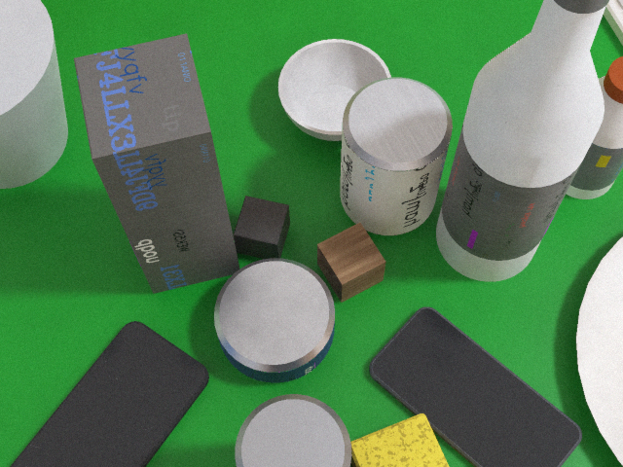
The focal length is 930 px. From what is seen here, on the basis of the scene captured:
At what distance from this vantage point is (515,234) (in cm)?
61.7

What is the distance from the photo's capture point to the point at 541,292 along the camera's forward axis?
68.8cm

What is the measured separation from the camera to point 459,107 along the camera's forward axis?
2.480ft

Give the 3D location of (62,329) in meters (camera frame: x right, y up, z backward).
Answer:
(-0.183, -0.071, -0.679)

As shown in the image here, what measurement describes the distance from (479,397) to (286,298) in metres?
0.151

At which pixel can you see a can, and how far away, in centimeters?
[393, 154], 61.2 centimeters

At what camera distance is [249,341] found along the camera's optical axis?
63.7 cm

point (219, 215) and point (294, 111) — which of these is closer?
point (219, 215)

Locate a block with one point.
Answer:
(350, 262)

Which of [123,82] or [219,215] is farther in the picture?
[219,215]

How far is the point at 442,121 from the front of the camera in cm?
62.2

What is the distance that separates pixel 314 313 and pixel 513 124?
206 millimetres

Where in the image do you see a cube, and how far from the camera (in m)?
[262,228], 0.675 m

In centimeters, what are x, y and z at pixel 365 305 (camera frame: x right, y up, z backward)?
(4.0, -5.3, -68.5)

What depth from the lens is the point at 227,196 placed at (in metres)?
0.724

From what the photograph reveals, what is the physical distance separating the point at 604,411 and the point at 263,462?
0.830 ft

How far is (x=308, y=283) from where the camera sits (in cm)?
65.5

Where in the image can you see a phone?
(471, 397)

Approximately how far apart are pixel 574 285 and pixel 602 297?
0.087 feet

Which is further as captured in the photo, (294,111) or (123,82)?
(294,111)

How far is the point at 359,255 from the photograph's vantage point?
26.09 inches
